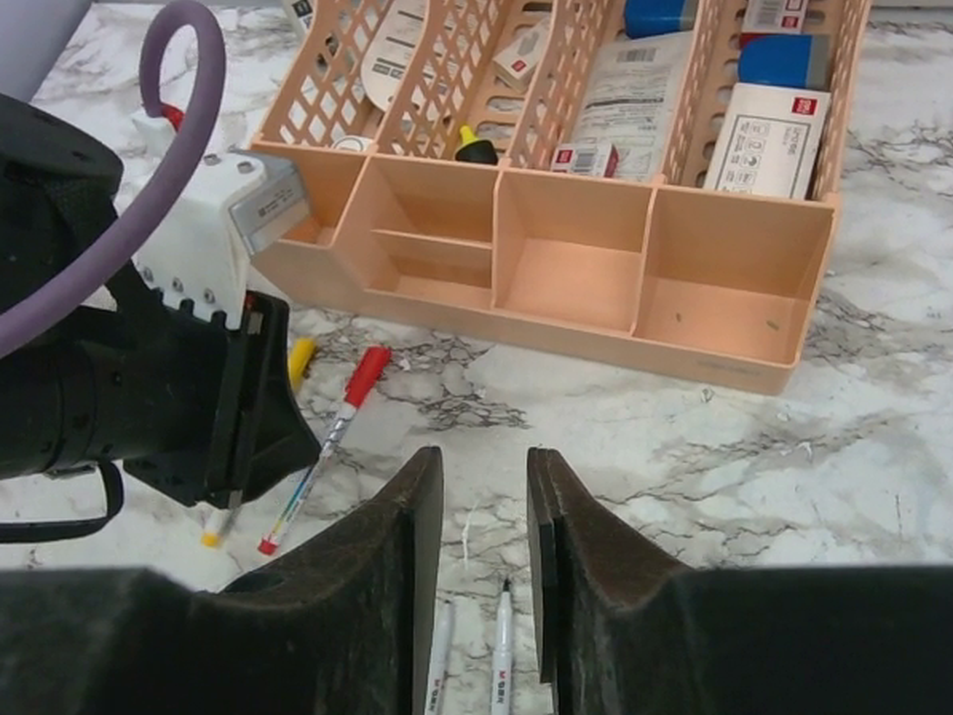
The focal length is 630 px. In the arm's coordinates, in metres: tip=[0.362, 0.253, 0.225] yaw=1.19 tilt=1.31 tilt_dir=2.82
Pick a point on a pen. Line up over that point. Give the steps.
Pen: pixel (377, 356)
Where the gripper would land: (582, 571)
Error right in the image ≈ -0.119 m
Error up in the image ≈ 0.133 m
Image right, in the arm's axes = (cos(yaw), sin(yaw)) = (cos(1.19), sin(1.19)) = (0.372, 0.928)
Image up, in the arm's axes = (-sin(yaw), cos(yaw)) = (-0.928, 0.372)
Move = error right × image right + error up × image up = -0.119 × (0.372, 0.928) + 0.133 × (-0.928, 0.372) = (-0.168, -0.061) m
Goal = tip + move = (0.362, 0.253) + (-0.168, -0.061) = (0.194, 0.192) m
Distance to move = √((-0.168)² + (-0.061)²) = 0.179 m
Lined up before the move (within 0.02 m)? 0.179 ≥ 0.02, so no
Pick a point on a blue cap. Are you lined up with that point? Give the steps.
Blue cap: pixel (775, 59)
Where the gripper would land: (582, 571)
Error right in the image ≈ 0.145 m
Error up in the image ≈ 0.298 m
Image right, in the arm's axes = (cos(yaw), sin(yaw)) = (cos(1.19), sin(1.19)) = (0.372, 0.928)
Image up, in the arm's axes = (-sin(yaw), cos(yaw)) = (-0.928, 0.372)
Move = error right × image right + error up × image up = 0.145 × (0.372, 0.928) + 0.298 × (-0.928, 0.372) = (-0.223, 0.245) m
Goal = tip + move = (0.362, 0.253) + (-0.223, 0.245) = (0.139, 0.498) m
Distance to move = √((-0.223)² + 0.245²) = 0.331 m
Lined up (within 0.02 m)? 0.331 ≥ 0.02, so no
